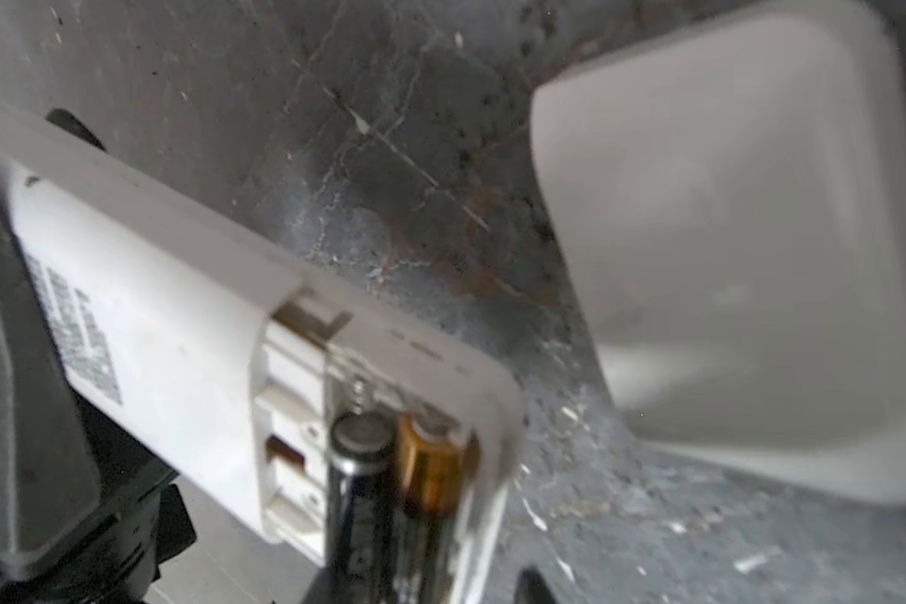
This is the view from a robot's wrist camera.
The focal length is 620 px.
**Question:** Suppose a straight sweep across the picture passes the remote control located at (156, 301) and then the batteries located at (424, 511). Does it end on the left or right side?
**Answer:** right

**Question:** Which half of the frame is the better place to drop a tool that must not touch the remote control located at (156, 301), right or left?
**Answer:** right

**Question:** If a horizontal line sweeps down the photo from its top edge, which would it touch first, the batteries located at (424, 511) or the remote control located at (156, 301)?
**Answer:** the remote control

